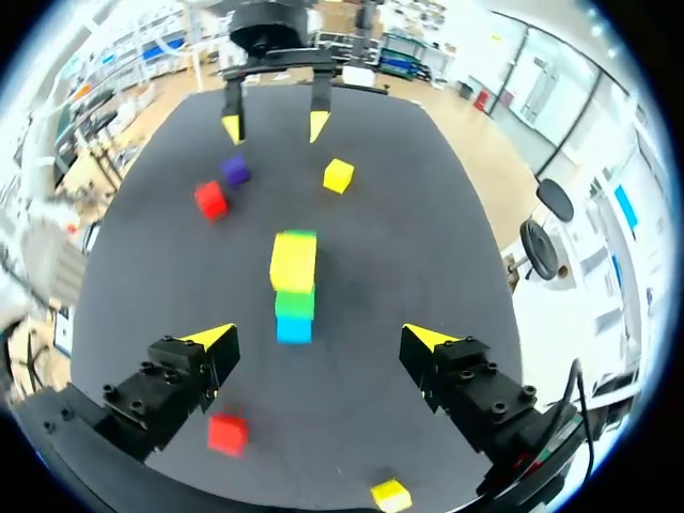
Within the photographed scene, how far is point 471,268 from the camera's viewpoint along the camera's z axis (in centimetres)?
28.1

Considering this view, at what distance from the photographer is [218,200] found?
0.252 metres

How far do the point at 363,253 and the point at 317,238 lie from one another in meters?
0.058

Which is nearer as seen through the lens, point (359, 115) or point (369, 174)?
point (369, 174)

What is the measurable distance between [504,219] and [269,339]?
2.095 meters

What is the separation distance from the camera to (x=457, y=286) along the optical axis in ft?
0.867

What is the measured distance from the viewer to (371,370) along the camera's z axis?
207mm

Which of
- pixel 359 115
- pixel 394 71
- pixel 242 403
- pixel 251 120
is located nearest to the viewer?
pixel 242 403

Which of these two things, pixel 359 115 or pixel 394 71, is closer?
pixel 359 115

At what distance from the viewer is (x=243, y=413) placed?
16.8 centimetres

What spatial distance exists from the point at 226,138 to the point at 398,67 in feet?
13.076

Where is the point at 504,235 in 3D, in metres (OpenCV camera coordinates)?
(1.446, -0.107, 1.420)

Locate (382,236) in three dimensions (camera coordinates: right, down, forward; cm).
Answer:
(7.0, -1.5, 28.4)

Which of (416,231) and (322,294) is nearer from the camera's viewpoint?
(322,294)

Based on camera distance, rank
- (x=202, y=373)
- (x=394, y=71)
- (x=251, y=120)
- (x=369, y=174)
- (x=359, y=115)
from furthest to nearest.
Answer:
(x=394, y=71)
(x=359, y=115)
(x=251, y=120)
(x=369, y=174)
(x=202, y=373)

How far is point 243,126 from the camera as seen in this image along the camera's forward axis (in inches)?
9.16

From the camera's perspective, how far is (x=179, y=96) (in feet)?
6.137

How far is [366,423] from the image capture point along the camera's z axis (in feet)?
0.583

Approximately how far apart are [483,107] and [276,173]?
490.7cm

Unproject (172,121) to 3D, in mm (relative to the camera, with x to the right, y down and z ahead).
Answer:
(-361, -298, 372)

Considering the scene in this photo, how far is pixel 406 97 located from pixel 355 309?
315.7 centimetres

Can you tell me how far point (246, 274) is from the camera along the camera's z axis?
23.9cm

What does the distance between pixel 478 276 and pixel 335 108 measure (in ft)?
1.433
